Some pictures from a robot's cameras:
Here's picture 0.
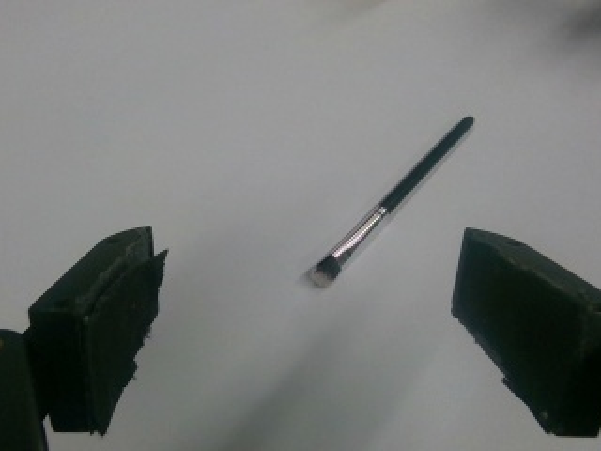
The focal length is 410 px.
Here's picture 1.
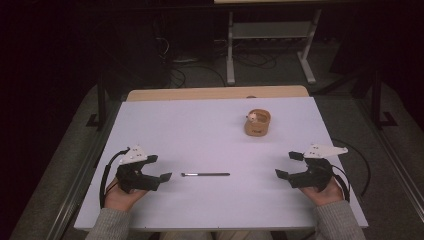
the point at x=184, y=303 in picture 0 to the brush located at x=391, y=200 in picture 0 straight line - 5 inches.
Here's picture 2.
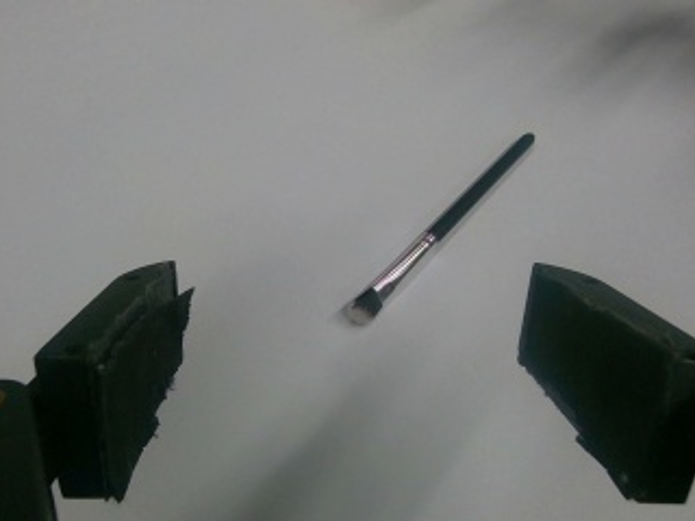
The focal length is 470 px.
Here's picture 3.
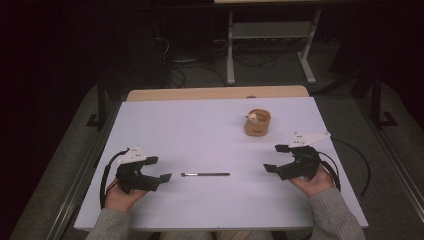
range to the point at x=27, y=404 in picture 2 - 2 inches.
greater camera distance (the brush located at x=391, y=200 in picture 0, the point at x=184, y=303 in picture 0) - The brush located at x=391, y=200 in picture 0.
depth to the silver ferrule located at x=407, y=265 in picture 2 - 8 inches.
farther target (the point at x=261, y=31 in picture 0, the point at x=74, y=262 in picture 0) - The point at x=261, y=31 in picture 0.
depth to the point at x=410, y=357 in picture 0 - 7 inches.
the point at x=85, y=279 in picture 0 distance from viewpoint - 3 inches.
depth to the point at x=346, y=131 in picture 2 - 10 inches.
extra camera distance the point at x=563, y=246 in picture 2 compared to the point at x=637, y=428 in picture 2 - 6 inches.
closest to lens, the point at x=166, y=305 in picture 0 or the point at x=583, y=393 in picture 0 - The point at x=583, y=393 in picture 0.
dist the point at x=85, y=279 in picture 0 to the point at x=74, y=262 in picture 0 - 5 inches.
